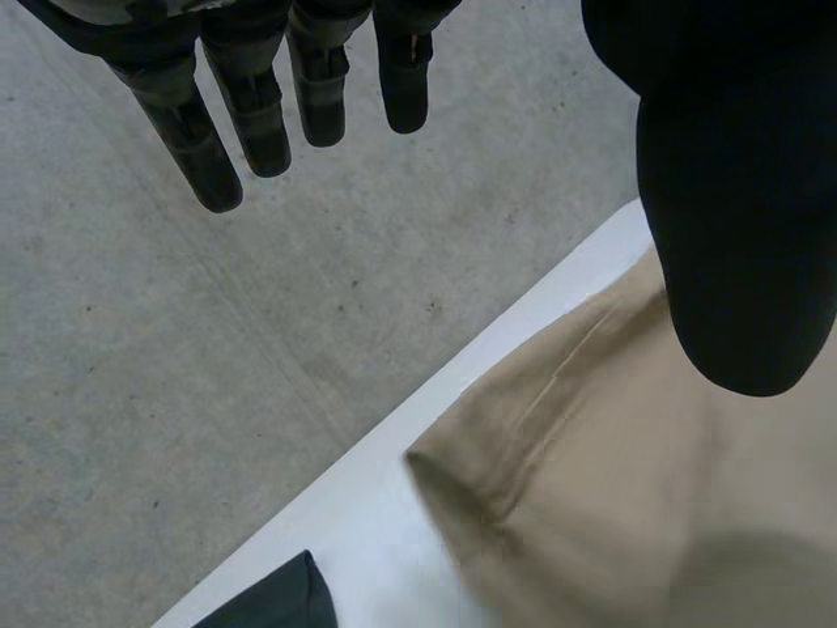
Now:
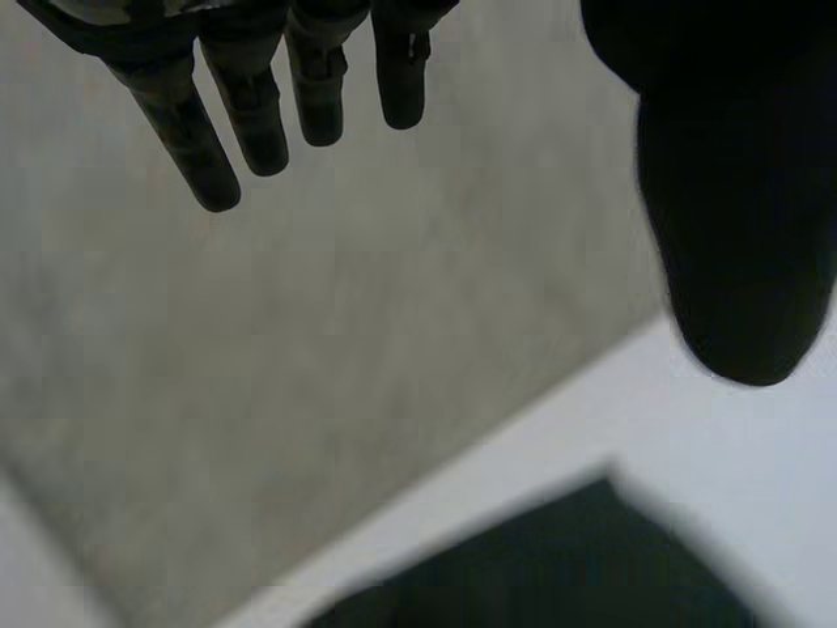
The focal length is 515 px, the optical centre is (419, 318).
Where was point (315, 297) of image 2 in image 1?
[53, 403]
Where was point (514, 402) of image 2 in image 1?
[296, 471]
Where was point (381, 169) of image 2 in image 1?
[116, 263]
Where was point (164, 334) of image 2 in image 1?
out of view
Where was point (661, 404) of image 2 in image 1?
[398, 458]
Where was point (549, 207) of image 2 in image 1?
[308, 275]
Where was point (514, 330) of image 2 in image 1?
[286, 399]
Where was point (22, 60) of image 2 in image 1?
out of view
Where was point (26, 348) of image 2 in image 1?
out of view
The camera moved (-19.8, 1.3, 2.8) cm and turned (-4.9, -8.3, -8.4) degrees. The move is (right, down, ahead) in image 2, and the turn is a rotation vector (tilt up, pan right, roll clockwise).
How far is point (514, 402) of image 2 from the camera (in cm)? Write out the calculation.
Same point in image 1: (296, 471)
Lens distortion: small
Without the rotation = (296, 471) rotated by (4.9, 8.3, 8.4) degrees = (357, 408)
Parallax in x = 357 - 514 = -157 px
Pixels from centre = 357 - 419 = -62 px
Depth = (focal length × move right - pixels from centre × move ahead) / parallax = (515 × (-19.8) - (-62) × 2.8) / (-157) = (-10197 - (-173.6)) / (-157) = -10023.4 / (-157) = 63.8 cm
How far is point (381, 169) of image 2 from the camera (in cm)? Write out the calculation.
Same point in image 1: (116, 263)
Lens distortion: small
Without the rotation = (116, 263) rotated by (4.9, 8.3, 8.4) degrees = (219, 187)
Parallax in x = 219 - 381 = -162 px
Pixels from centre = 219 - 419 = -200 px
Depth = (focal length × move right - pixels from centre × move ahead) / parallax = (515 × (-19.8) - (-200) × 2.8) / (-162) = (-10197 - (-560)) / (-162) = -9637 / (-162) = 59.5 cm
